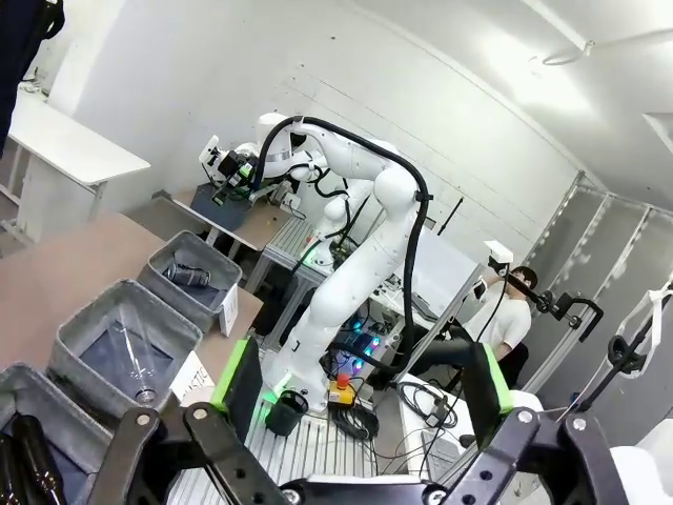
What's the camera's distance to the spot at pixel (282, 387)? Roughly is fine. Use a full sentence. The distance from the camera to the spot at pixel (282, 387) is 1071 millimetres.
Report the depth value at the spot at pixel (297, 396). Roughly is fine. Use a full sentence. From where the picture was taken, the spot at pixel (297, 396) is about 1048 millimetres away.
What depth does the camera see the spot at pixel (103, 425) at? Roughly is fine. Use a full sentence. Looking through the camera, the spot at pixel (103, 425) is about 606 millimetres away.
